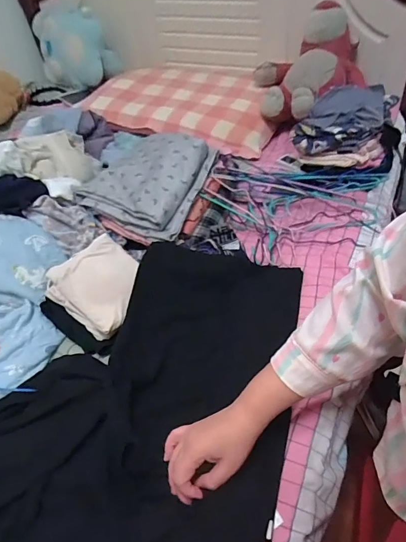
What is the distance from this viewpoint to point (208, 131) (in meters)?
1.246

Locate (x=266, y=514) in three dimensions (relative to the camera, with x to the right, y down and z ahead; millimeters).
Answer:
(84, 325, 446)

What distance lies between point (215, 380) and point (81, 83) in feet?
4.834

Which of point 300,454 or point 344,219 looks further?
point 344,219

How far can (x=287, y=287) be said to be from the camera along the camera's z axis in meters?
0.750

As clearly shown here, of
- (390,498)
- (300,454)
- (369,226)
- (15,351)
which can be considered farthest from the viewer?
(369,226)

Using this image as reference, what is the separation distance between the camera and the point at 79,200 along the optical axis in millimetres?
900

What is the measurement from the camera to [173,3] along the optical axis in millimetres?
1421

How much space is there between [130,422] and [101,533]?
162mm

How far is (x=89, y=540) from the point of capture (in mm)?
443

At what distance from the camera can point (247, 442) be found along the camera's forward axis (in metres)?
0.446

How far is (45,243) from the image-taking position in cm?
84.1

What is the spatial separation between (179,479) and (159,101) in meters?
1.260

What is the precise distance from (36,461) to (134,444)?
146mm

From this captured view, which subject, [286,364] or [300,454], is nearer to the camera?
[286,364]

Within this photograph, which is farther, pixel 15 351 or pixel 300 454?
pixel 15 351

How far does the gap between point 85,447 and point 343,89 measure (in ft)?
3.409

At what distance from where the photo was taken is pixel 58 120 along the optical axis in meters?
1.222

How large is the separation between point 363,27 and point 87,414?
1.330 m

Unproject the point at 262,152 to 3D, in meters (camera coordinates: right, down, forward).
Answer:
(0.182, -0.334, 1.174)

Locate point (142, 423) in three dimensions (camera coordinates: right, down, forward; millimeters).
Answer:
(-96, 250, 582)

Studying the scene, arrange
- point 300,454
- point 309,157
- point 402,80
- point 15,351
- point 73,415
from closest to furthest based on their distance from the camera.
point 300,454, point 73,415, point 15,351, point 309,157, point 402,80

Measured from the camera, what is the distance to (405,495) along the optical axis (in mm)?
369
